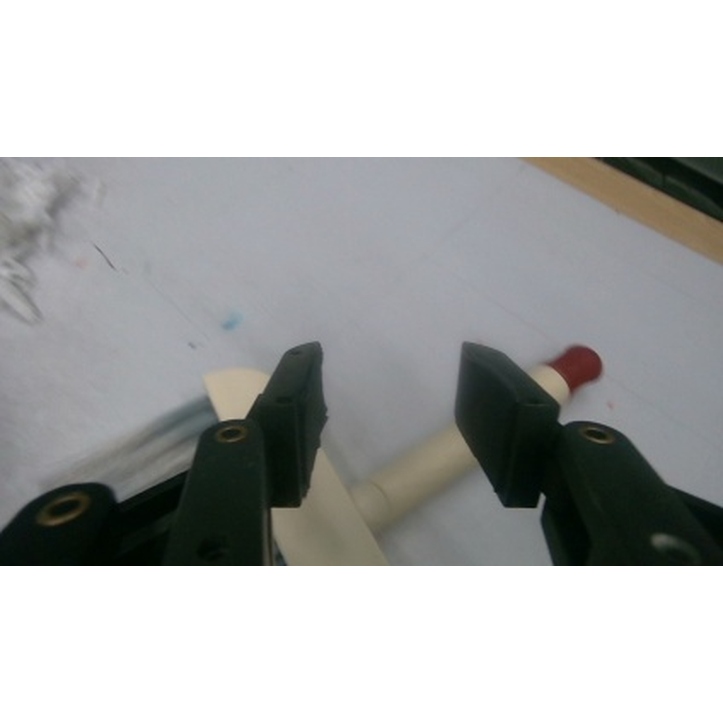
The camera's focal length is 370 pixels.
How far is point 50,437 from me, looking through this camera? Roughly 15.7 cm.
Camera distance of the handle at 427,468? Roughly 16.7 cm.
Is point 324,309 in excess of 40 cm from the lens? Nope.
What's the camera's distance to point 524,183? Roughly 28.8 cm.
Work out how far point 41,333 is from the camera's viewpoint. Roughly 17.9 cm.
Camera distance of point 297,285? Roughly 21.3 cm.
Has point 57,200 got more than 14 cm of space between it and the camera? Yep.
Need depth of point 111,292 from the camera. Roughly 19.6 cm.
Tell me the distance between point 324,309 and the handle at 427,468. Roughly 10.0 cm.
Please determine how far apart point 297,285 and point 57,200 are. Roughly 15.9 cm.
